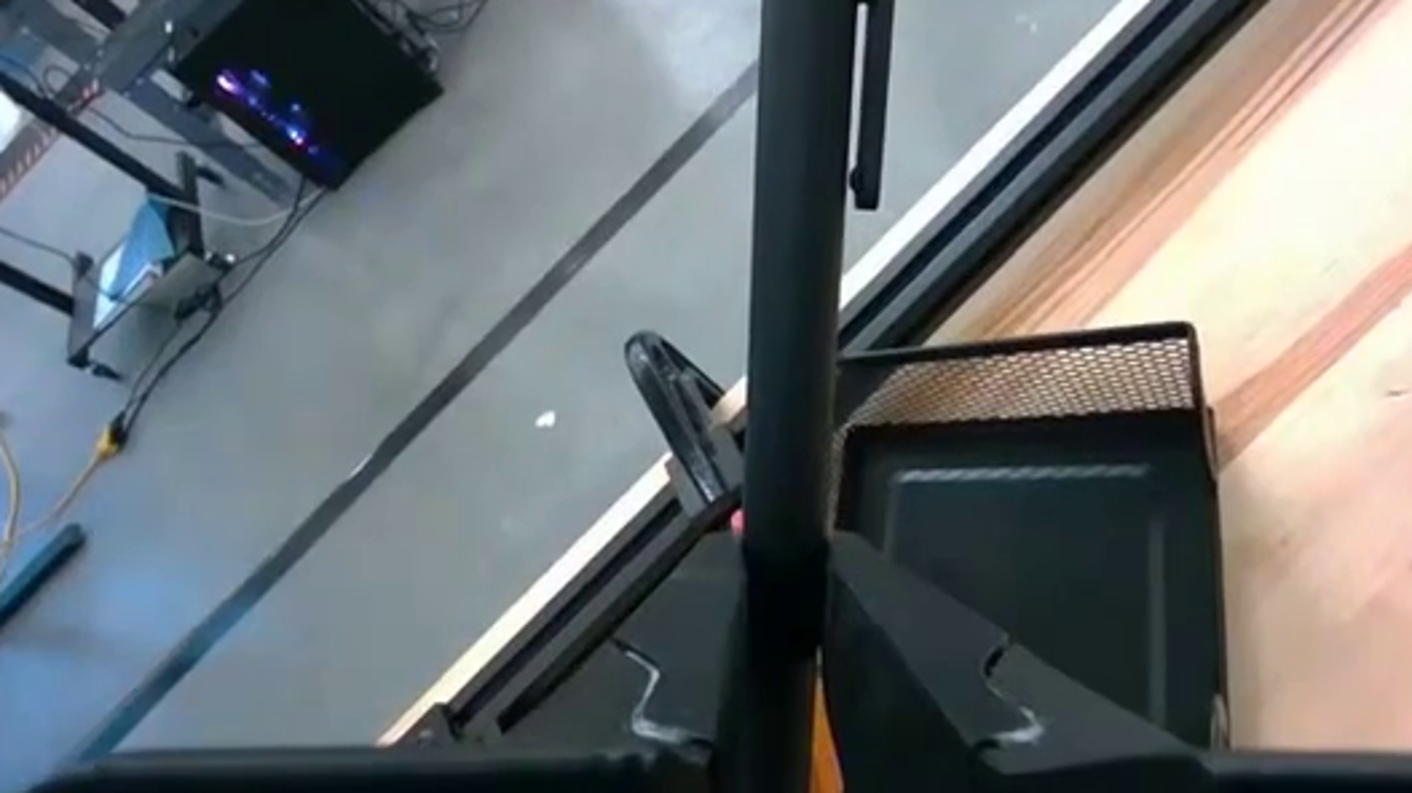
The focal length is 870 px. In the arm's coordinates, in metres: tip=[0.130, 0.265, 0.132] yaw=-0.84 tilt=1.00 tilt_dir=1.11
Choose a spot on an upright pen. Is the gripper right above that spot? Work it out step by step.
Upright pen: pixel (802, 261)
Where the gripper would land: (801, 579)
Error right in the image ≈ 0.017 m
Error up in the image ≈ 0.021 m
Image right, in the arm's axes = (cos(yaw), sin(yaw)) = (cos(-0.84), sin(-0.84)) = (0.667, -0.745)
Image up, in the arm's axes = (-sin(yaw), cos(yaw)) = (0.745, 0.667)
Move = error right × image right + error up × image up = 0.017 × (0.667, -0.745) + 0.021 × (0.745, 0.667) = (0.027, 0.001) m
New position = tip + move = (0.130, 0.265) + (0.027, 0.001) = (0.157, 0.266) m
Distance to move = √(0.027² + 0.001²) = 0.027 m
Lined up (within 0.02 m)? 0.027 ≥ 0.02, so no
